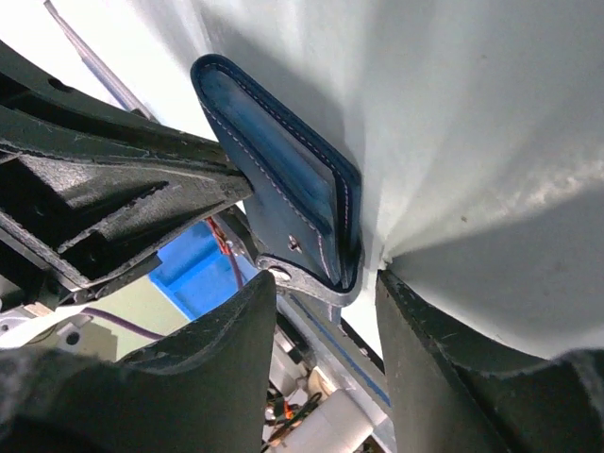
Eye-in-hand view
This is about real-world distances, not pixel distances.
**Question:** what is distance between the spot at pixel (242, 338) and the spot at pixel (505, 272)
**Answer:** 59 mm

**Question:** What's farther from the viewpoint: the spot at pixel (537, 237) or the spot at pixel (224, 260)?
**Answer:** the spot at pixel (224, 260)

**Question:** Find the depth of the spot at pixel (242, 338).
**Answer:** 87 mm

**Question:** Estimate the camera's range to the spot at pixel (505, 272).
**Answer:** 86 mm

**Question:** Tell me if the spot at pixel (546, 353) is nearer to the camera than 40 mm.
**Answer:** nope

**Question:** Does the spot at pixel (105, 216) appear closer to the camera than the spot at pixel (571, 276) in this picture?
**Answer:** nope

